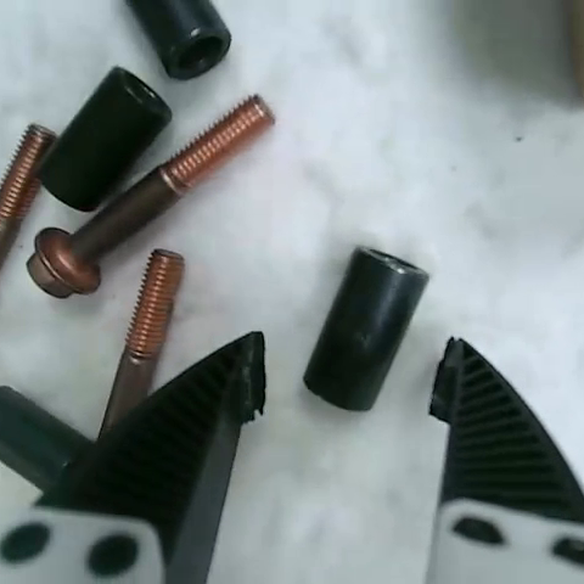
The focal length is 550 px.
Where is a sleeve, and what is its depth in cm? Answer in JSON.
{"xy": [105, 136], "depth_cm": 13.0}
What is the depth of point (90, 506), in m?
0.084
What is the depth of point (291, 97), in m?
0.129
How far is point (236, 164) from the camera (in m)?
0.136
